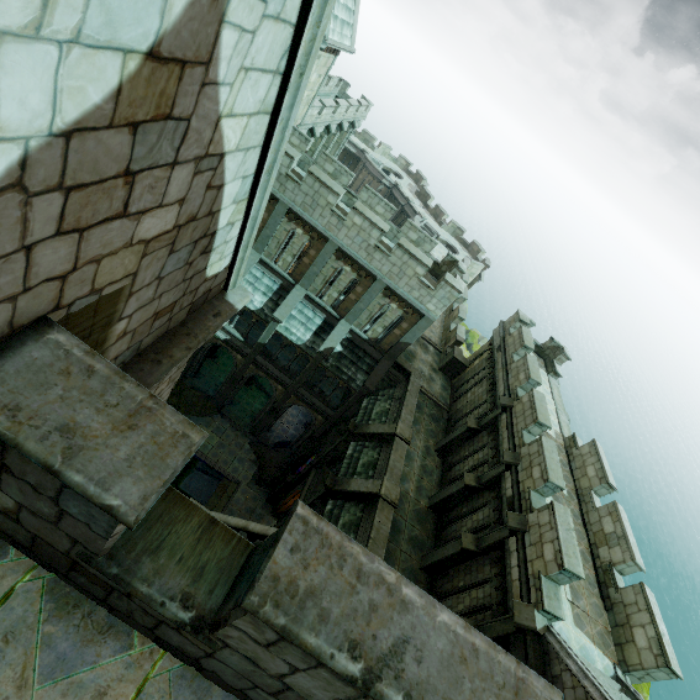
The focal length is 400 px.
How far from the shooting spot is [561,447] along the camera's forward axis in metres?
18.8

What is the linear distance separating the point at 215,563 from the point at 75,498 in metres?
1.19

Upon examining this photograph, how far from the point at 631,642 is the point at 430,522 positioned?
7.36 meters

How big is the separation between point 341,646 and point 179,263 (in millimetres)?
3367

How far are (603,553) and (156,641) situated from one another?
1610cm

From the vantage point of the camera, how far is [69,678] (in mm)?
2809

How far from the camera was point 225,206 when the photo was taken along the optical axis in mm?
3834

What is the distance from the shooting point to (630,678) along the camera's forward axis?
11.9 metres

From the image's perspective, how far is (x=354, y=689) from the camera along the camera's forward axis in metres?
2.49

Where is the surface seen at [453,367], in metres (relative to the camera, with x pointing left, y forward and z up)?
(-6.73, 26.09, -1.05)

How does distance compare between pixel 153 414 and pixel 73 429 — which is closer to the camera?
pixel 73 429

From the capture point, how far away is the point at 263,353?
23.9 m

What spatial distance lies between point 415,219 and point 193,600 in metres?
45.9

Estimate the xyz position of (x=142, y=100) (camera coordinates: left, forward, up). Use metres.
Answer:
(1.06, 1.92, 1.27)

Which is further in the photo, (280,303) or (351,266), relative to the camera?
(280,303)

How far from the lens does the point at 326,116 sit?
27.2 meters

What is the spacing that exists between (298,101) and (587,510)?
1811 cm

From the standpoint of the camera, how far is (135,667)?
3.04 metres

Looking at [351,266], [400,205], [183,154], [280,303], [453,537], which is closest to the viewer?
[183,154]

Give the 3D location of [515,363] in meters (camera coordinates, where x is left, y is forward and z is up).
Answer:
(-8.47, 20.66, -0.63)

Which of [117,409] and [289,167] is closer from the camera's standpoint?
[117,409]

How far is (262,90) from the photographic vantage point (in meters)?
2.91

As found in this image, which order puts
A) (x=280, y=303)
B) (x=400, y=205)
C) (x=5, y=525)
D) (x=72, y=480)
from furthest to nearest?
(x=400, y=205), (x=280, y=303), (x=5, y=525), (x=72, y=480)
